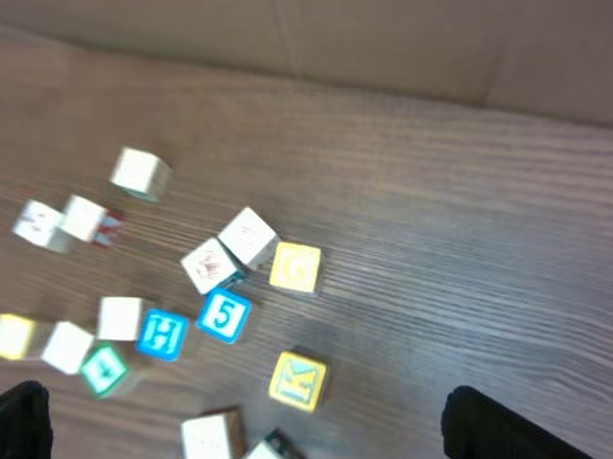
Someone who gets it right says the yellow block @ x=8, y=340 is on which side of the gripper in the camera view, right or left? left
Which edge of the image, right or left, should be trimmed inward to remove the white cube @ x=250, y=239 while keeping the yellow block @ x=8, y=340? right
